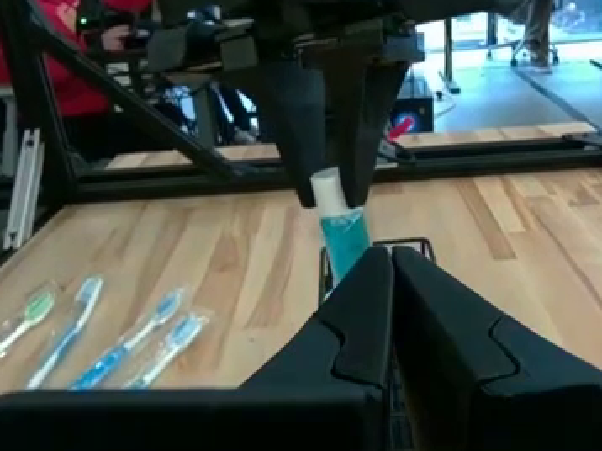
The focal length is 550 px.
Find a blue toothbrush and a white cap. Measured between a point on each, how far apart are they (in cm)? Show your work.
Blue toothbrush: at (105, 366), depth ≈ 42.4 cm
White cap: at (325, 180), depth ≈ 25.9 cm
Offset in the image plane ≈ 22.8 cm
Depth offset = 42.4 − 25.9 = 16.5 cm
Total distance = √(offset in the image plane² + depth offset²) = √(22.8² + 16.5²) = 28.1 cm
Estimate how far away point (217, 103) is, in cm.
179.6
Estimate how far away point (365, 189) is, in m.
0.26
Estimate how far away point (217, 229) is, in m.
0.63
